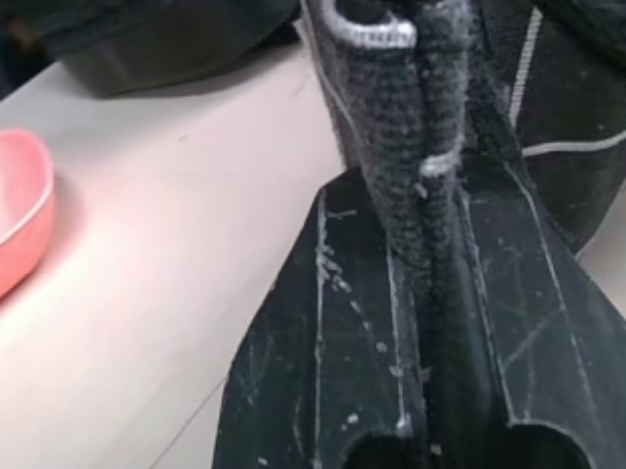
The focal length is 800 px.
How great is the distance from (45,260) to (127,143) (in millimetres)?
89

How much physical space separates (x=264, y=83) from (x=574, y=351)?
0.36 meters

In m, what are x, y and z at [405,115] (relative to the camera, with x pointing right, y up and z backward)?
(0.008, 0.010, -0.066)

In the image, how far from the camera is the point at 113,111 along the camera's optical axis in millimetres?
474

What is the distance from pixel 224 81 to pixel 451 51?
378mm

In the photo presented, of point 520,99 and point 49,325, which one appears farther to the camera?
point 49,325

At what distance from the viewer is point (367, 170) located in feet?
0.23

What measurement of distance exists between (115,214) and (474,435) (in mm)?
322

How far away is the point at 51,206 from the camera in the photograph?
1.127 feet

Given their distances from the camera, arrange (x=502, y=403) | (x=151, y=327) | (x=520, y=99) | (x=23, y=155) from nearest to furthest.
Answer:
(x=502, y=403)
(x=520, y=99)
(x=151, y=327)
(x=23, y=155)

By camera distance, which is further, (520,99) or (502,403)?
(520,99)

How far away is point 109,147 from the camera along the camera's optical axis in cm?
43.0

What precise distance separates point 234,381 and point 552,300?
0.086 feet

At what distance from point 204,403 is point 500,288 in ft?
0.61

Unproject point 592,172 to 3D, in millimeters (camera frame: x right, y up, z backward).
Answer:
(56, 13, -158)

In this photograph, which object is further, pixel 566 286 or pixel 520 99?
pixel 520 99

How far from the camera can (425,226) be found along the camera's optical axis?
0.225 feet

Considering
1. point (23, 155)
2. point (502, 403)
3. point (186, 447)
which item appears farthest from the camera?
point (23, 155)

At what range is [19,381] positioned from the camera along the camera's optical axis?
297mm

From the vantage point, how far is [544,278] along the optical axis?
65 mm

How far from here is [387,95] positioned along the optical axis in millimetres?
66

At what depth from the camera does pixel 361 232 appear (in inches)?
2.80

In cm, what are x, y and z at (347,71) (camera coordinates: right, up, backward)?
(0.3, 1.4, -6.8)
